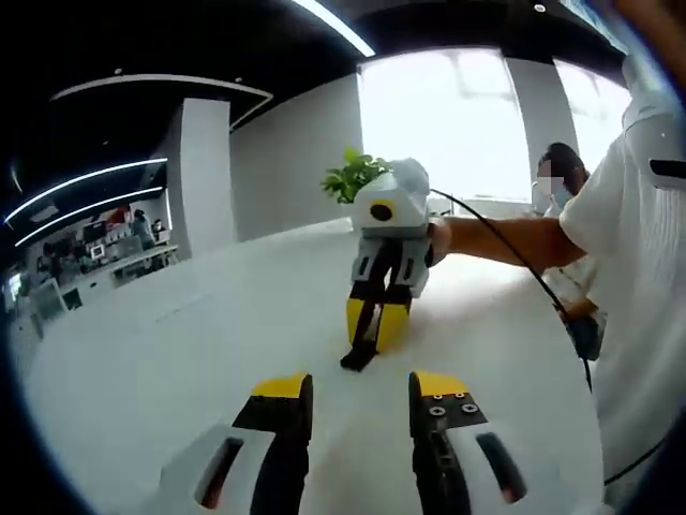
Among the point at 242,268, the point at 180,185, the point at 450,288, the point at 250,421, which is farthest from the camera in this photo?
the point at 180,185

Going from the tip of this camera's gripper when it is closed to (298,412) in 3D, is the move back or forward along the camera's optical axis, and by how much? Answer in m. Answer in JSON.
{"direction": "back", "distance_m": 0.053}

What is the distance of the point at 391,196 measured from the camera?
208 millimetres

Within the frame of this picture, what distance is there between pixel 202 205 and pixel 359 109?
214.3 centimetres

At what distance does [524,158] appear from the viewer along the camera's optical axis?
5.107 feet

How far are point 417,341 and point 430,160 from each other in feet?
7.444

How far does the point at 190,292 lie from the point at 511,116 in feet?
8.866

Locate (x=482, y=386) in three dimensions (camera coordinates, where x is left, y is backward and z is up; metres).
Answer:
(-0.102, -0.141, -0.093)

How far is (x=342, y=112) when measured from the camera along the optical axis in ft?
7.204

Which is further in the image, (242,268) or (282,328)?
(242,268)

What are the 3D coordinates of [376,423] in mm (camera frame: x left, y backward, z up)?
(-16, -128, -104)

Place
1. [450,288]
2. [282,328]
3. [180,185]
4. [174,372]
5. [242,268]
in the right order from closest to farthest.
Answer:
[174,372], [282,328], [450,288], [242,268], [180,185]

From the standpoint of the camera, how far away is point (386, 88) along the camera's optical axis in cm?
192.8

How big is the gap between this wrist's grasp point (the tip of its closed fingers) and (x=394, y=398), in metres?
0.061

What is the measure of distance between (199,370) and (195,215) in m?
2.711

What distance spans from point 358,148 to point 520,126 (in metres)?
1.795

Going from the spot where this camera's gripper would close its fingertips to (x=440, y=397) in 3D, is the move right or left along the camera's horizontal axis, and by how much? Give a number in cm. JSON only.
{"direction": "right", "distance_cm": 3.9}

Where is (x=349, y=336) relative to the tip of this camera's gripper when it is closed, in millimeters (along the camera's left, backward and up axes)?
(1, -89, -14)

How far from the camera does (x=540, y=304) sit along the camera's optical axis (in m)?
0.237

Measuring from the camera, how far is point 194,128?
1.871 meters

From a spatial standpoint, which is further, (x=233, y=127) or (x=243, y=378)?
(x=233, y=127)

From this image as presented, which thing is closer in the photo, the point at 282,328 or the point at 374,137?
the point at 282,328

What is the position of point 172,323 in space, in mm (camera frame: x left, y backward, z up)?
(281, -263, -84)

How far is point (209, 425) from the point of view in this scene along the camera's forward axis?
115 millimetres

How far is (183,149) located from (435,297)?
2.975m

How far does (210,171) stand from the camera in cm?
223.1

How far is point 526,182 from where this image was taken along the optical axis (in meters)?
1.628
